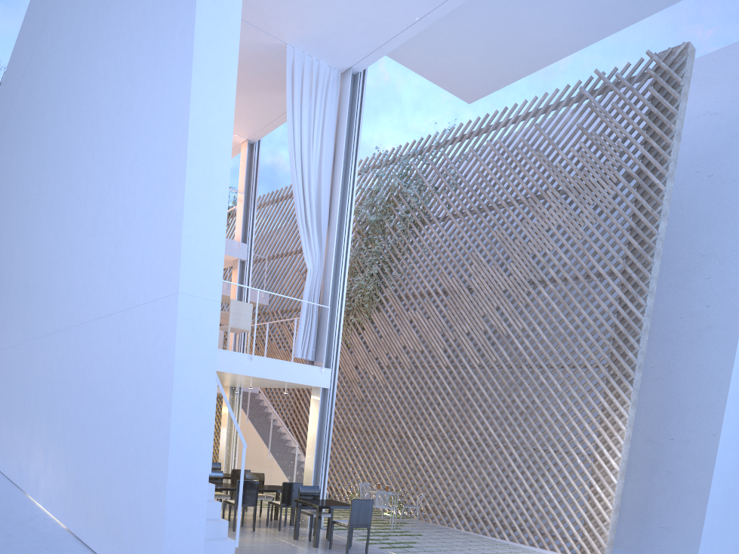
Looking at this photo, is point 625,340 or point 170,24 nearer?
point 170,24

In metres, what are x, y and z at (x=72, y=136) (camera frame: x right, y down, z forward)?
(-2.02, -0.88, 4.89)

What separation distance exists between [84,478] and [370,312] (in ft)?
14.7

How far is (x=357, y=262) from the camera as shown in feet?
27.0

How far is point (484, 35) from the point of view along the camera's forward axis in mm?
5764

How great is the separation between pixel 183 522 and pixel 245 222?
4982 millimetres

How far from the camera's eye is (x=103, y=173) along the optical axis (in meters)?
4.08

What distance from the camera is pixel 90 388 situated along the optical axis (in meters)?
3.85

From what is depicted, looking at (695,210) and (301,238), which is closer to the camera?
(301,238)

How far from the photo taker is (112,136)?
3.99m

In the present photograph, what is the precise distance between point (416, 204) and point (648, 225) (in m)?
2.75

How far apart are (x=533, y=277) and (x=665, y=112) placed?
1.54 meters

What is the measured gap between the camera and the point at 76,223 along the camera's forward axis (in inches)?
180

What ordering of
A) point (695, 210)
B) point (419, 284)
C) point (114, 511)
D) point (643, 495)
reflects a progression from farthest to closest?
point (419, 284)
point (695, 210)
point (643, 495)
point (114, 511)

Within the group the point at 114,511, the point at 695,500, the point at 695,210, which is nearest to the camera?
the point at 114,511

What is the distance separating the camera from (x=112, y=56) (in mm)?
4147

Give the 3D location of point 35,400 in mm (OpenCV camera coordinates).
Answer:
(-2866, 994, 5344)

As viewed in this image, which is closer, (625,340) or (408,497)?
(625,340)

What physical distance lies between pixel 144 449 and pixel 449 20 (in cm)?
408

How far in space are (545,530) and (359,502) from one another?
2.19 meters

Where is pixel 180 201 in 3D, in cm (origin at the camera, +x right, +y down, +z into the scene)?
(-79, -29, 292)

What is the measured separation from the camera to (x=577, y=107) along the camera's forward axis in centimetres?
651

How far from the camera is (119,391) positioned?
3351 millimetres
